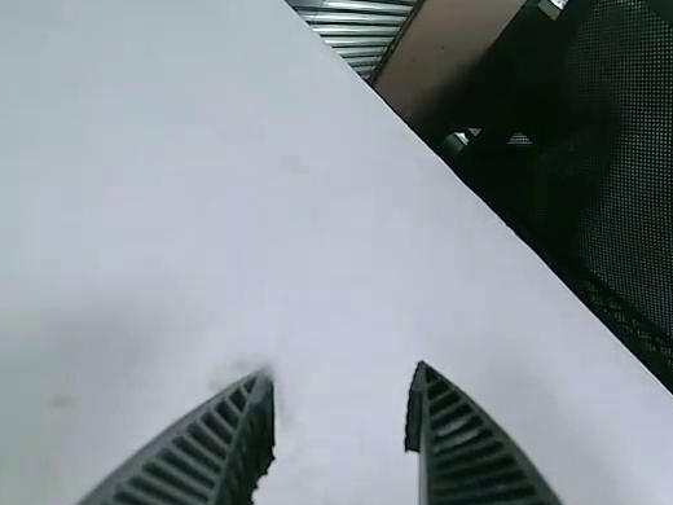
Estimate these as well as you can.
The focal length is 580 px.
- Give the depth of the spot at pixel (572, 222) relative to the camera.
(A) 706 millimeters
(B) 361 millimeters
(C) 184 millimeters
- A
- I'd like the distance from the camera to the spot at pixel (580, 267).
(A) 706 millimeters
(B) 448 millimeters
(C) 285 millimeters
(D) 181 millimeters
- A
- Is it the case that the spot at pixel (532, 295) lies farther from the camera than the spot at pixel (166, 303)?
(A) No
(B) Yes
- B
